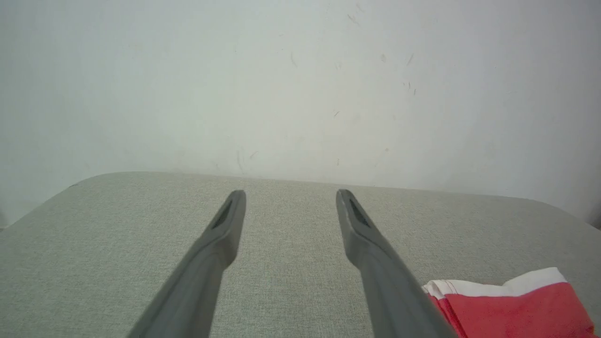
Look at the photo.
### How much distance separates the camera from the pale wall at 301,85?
The pale wall at 301,85 is at a depth of 533 mm.

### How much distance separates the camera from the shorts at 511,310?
The shorts at 511,310 are at a depth of 190 mm.

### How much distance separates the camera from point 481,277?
Point 481,277 is at a depth of 267 mm.

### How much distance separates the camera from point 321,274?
Point 321,274 is at a depth of 250 mm.

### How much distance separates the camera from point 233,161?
Point 233,161 is at a depth of 606 mm.

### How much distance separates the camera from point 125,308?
Point 125,308 is at a depth of 203 mm.

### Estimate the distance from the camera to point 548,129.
Judging by eye, point 548,129 is 619 mm from the camera.

